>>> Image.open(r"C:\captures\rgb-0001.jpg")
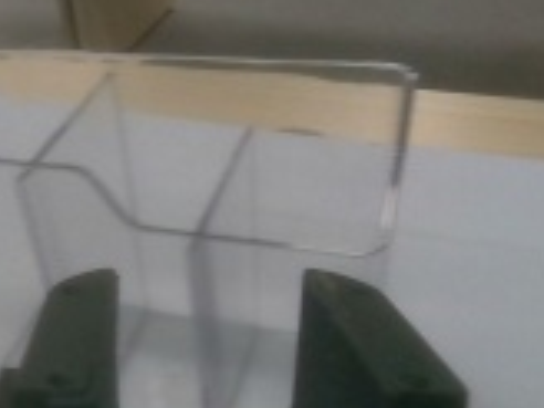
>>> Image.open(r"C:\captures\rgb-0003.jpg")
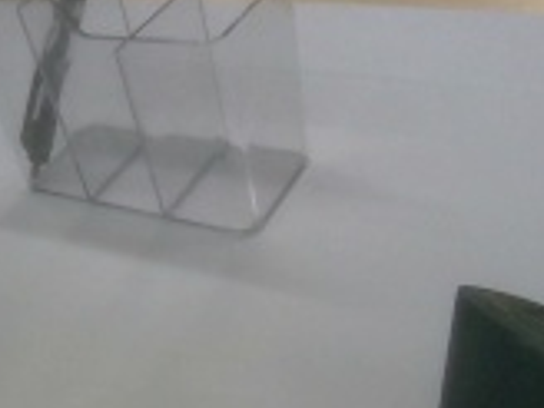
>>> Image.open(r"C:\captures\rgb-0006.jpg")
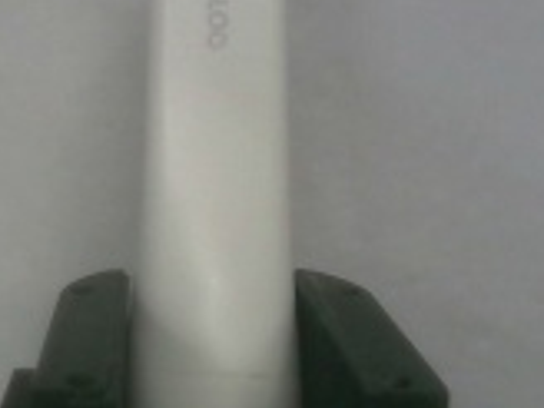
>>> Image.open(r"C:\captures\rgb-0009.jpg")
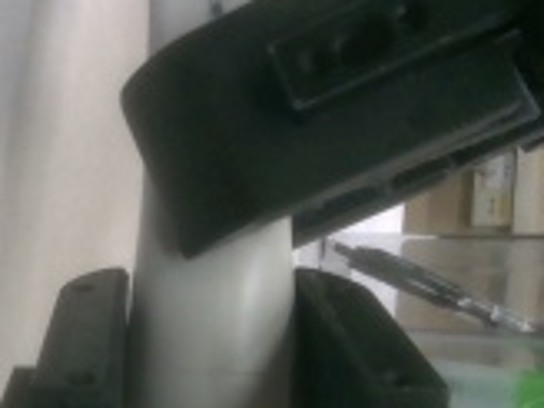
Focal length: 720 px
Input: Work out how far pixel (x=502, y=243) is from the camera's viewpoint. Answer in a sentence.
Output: Seen from the camera, pixel (x=502, y=243) lies at a depth of 0.31 metres.
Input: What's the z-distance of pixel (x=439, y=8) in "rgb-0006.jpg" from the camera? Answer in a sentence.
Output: Along the camera's viewing axis, pixel (x=439, y=8) in "rgb-0006.jpg" is 0.14 metres out.
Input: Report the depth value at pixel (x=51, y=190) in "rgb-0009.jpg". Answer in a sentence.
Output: From where the picture was taken, pixel (x=51, y=190) in "rgb-0009.jpg" is about 0.15 metres away.
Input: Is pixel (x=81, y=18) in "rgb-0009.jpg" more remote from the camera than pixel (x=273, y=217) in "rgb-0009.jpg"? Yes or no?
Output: Yes.
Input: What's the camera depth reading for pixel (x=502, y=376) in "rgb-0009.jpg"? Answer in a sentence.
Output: From where the picture was taken, pixel (x=502, y=376) in "rgb-0009.jpg" is about 0.29 metres away.
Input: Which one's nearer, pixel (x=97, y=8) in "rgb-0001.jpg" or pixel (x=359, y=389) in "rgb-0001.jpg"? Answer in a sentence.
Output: Looking at pixel (x=97, y=8) in "rgb-0001.jpg" and pixel (x=359, y=389) in "rgb-0001.jpg", what sits nearer the lens is pixel (x=359, y=389) in "rgb-0001.jpg".
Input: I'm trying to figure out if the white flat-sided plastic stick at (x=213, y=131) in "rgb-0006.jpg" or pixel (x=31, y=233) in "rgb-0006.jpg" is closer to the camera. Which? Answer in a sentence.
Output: From the camera's viewpoint, the closer of the white flat-sided plastic stick at (x=213, y=131) in "rgb-0006.jpg" and pixel (x=31, y=233) in "rgb-0006.jpg" is the white flat-sided plastic stick at (x=213, y=131) in "rgb-0006.jpg".
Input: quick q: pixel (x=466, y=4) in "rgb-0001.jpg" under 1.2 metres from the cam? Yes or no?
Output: No.
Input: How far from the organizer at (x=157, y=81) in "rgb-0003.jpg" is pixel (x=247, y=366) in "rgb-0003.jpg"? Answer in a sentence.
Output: The distance separating pixel (x=247, y=366) in "rgb-0003.jpg" and the organizer at (x=157, y=81) in "rgb-0003.jpg" is roughly 0.11 metres.
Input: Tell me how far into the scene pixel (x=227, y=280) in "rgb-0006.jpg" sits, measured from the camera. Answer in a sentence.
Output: The estimated depth of pixel (x=227, y=280) in "rgb-0006.jpg" from the camera is 0.08 metres.
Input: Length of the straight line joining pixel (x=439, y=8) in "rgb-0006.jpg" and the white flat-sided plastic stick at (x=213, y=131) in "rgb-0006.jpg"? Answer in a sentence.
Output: The Euclidean distance from pixel (x=439, y=8) in "rgb-0006.jpg" to the white flat-sided plastic stick at (x=213, y=131) in "rgb-0006.jpg" measures 0.07 metres.
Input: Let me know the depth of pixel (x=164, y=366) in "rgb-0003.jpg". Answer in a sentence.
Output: The range from the camera to pixel (x=164, y=366) in "rgb-0003.jpg" is 0.25 metres.
